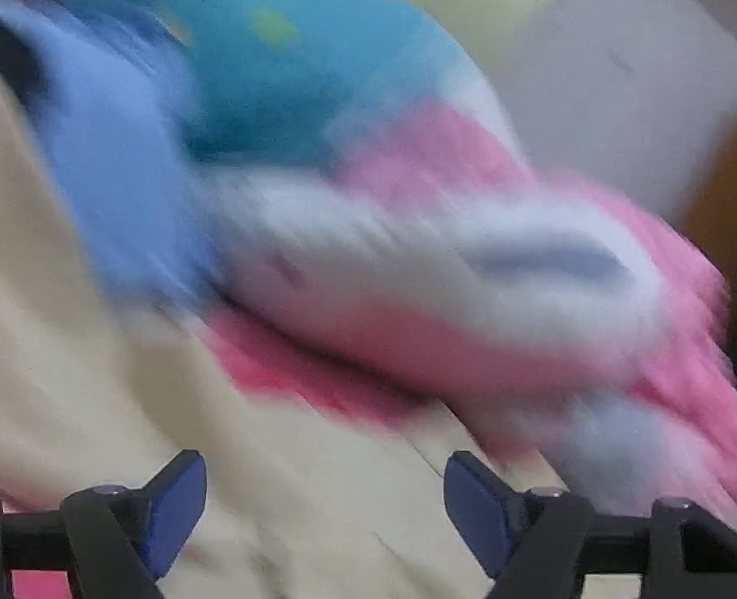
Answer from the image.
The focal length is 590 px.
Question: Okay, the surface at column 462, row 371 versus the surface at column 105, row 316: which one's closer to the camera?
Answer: the surface at column 105, row 316

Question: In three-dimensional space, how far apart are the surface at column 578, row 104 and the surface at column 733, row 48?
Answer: about 915 millimeters

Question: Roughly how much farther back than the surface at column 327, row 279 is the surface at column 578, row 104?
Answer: about 1975 millimeters

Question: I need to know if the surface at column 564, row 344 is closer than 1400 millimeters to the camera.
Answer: yes

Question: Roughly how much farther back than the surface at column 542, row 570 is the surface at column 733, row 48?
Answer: about 2210 millimeters

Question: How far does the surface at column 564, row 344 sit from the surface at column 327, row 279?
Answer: about 241 millimeters

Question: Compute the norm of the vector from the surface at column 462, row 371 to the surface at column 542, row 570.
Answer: about 477 millimeters

